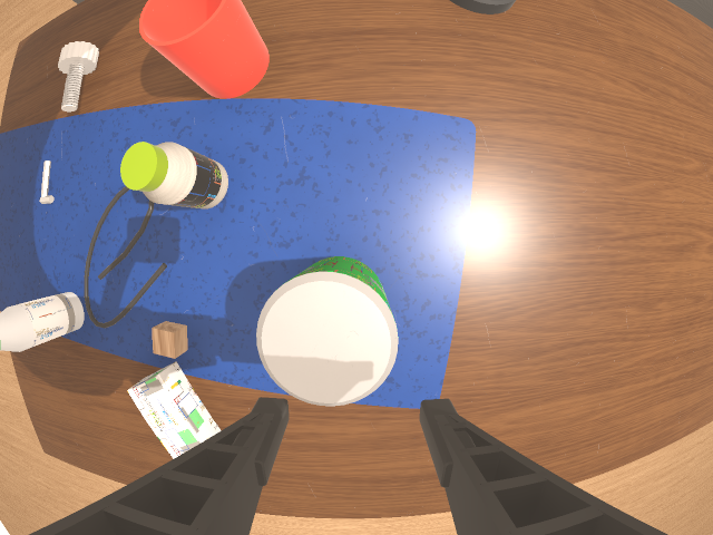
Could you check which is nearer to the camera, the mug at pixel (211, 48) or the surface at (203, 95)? the mug at pixel (211, 48)
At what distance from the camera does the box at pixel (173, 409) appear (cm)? 25.3 centimetres
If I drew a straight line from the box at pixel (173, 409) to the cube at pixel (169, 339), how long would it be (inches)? 2.6 inches
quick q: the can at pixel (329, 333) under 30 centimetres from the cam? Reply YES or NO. YES
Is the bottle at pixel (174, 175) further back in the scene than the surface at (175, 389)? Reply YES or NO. NO
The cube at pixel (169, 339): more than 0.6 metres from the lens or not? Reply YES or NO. NO
